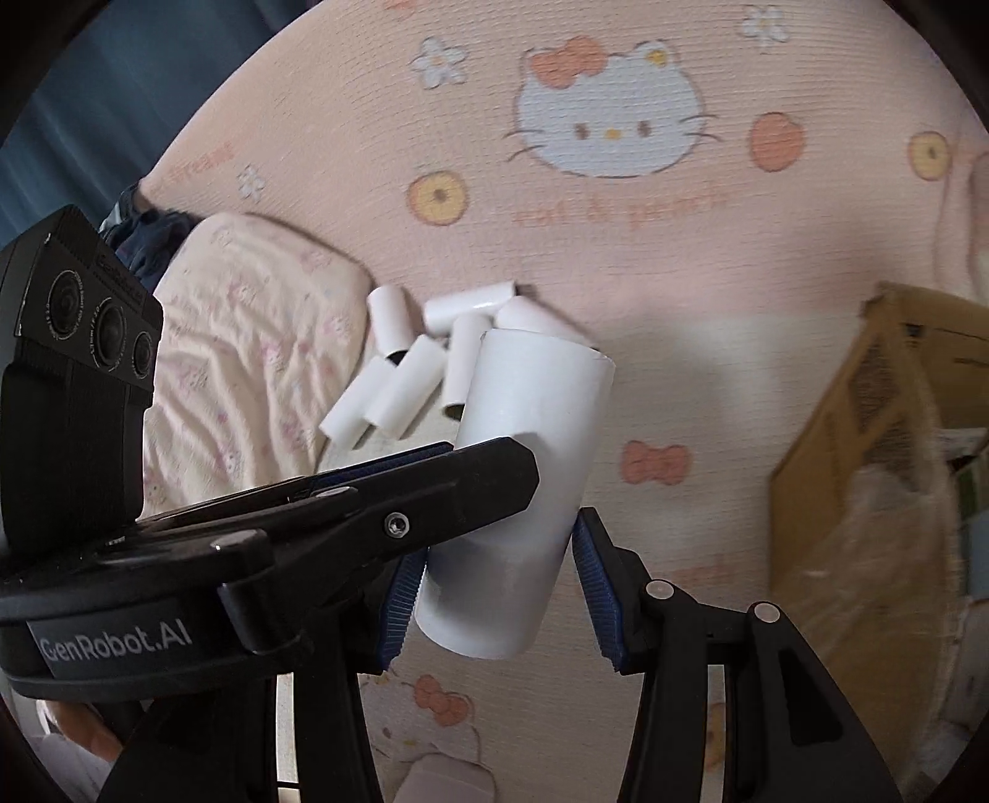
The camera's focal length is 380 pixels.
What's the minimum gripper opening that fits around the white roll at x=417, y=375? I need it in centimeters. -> About 4.4 centimeters, judging by the image.
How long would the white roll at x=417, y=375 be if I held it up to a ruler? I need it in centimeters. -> It's about 10.4 centimeters long.
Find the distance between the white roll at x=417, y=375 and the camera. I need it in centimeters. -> 37.6 centimeters or so.
